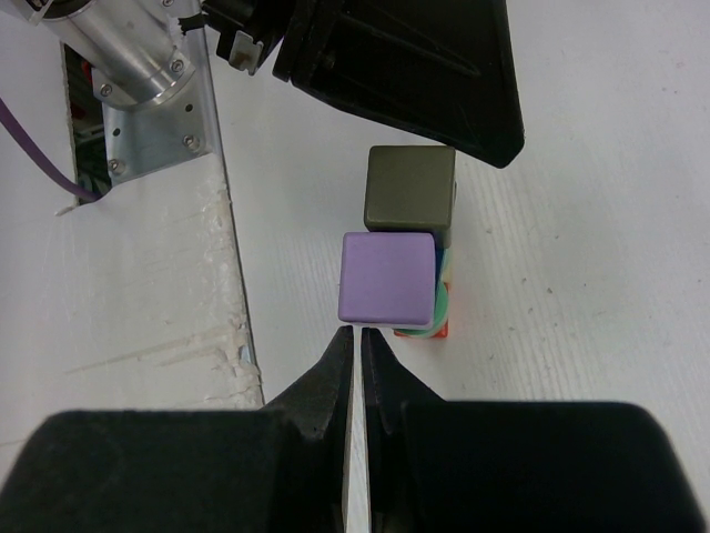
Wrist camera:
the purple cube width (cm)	3.0
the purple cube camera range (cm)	13.9
